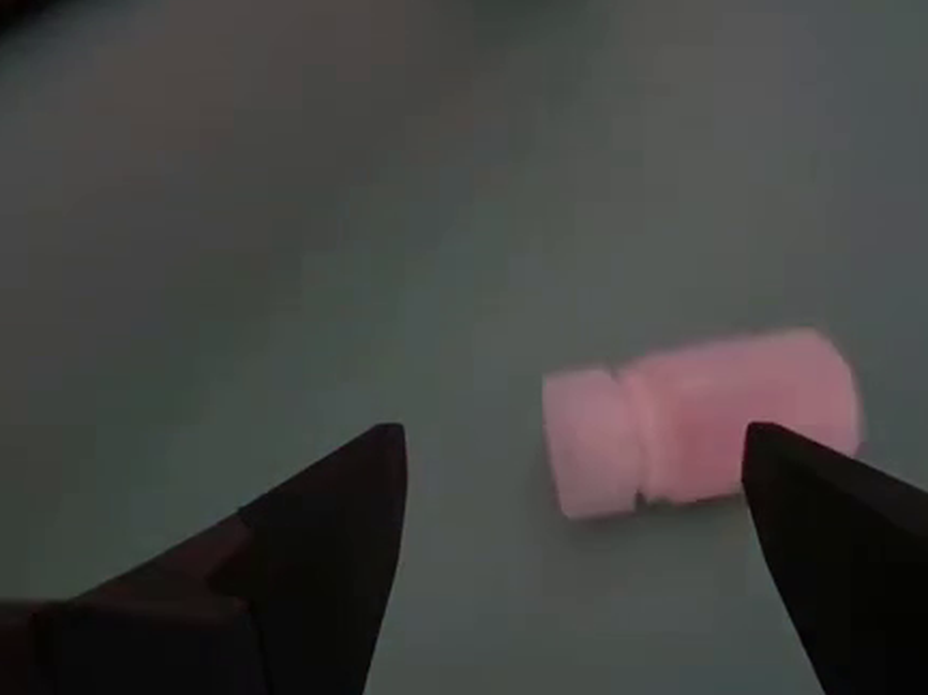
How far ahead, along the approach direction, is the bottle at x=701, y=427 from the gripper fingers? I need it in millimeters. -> 32
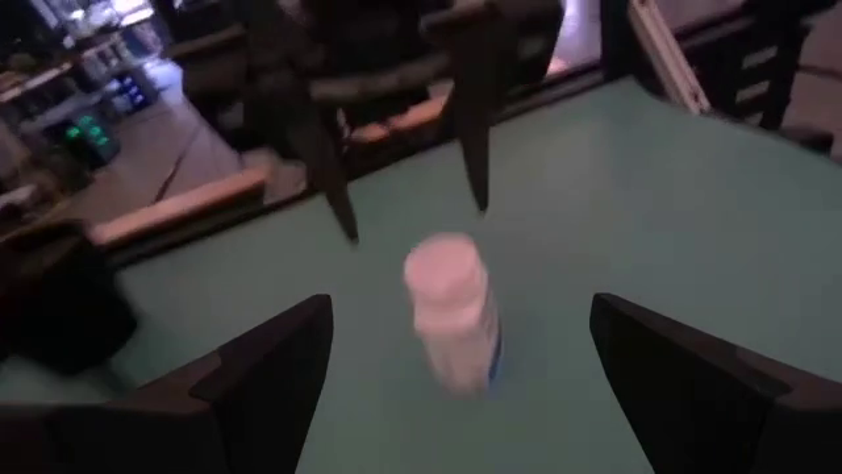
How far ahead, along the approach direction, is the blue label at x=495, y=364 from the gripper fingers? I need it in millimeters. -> 113
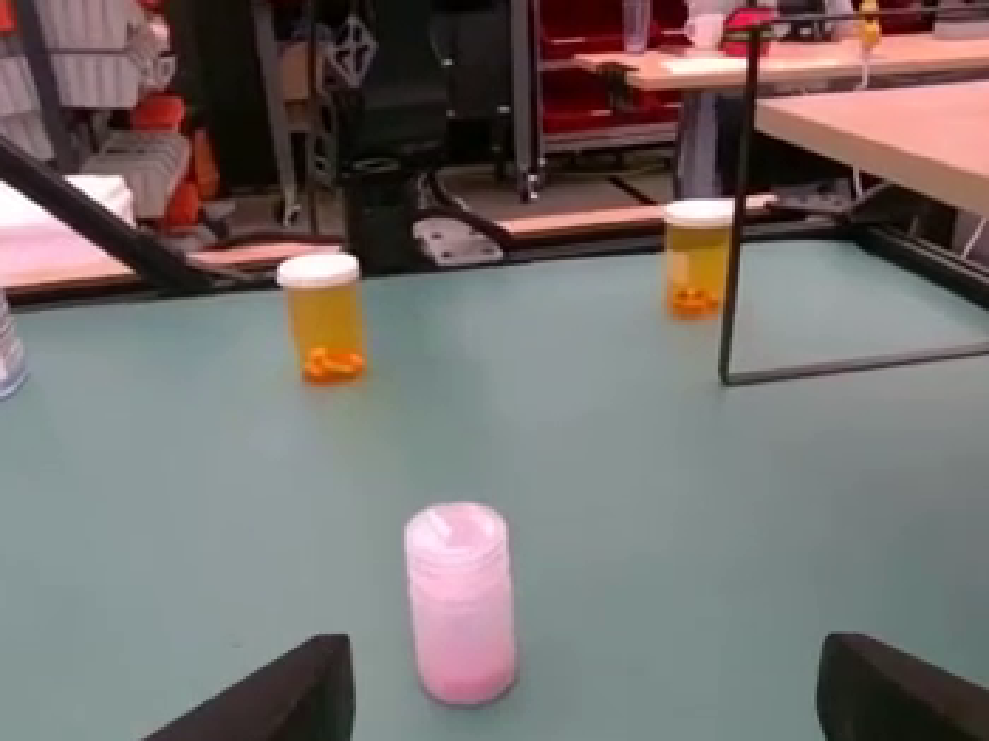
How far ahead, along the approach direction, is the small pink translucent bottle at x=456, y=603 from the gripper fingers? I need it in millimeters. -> 157
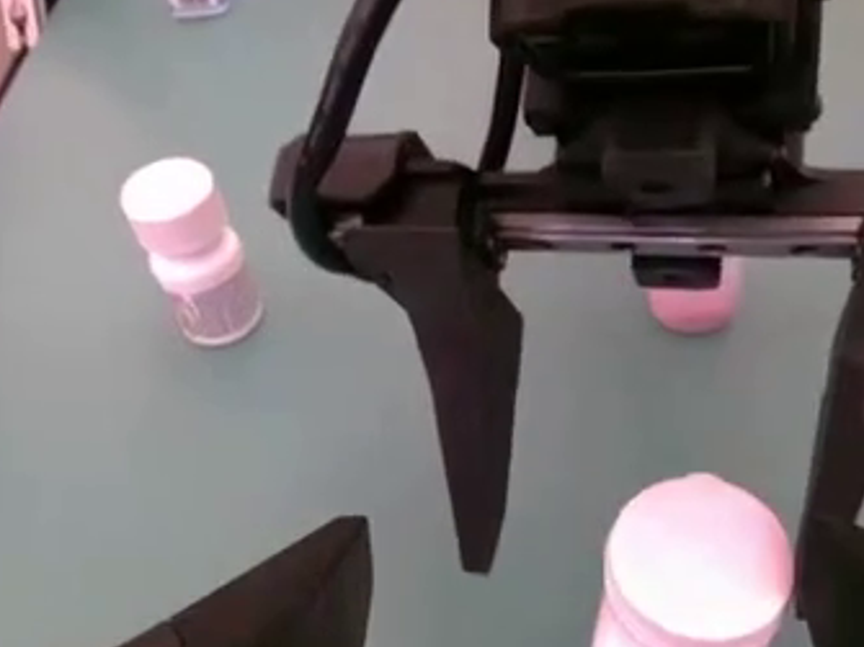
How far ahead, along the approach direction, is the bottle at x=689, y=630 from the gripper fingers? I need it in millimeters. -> 42
